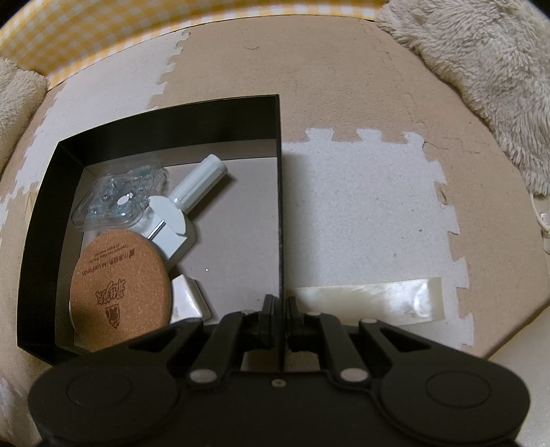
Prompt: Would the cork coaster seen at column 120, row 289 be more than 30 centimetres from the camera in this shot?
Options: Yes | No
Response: No

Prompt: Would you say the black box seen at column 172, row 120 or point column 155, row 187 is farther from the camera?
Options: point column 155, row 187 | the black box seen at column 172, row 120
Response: point column 155, row 187

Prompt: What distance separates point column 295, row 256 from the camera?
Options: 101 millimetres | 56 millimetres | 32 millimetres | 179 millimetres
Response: 179 millimetres

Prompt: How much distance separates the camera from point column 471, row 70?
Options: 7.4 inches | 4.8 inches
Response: 7.4 inches

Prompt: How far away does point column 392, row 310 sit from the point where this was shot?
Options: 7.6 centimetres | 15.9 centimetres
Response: 15.9 centimetres

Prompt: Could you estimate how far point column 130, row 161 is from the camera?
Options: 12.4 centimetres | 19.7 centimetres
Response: 19.7 centimetres

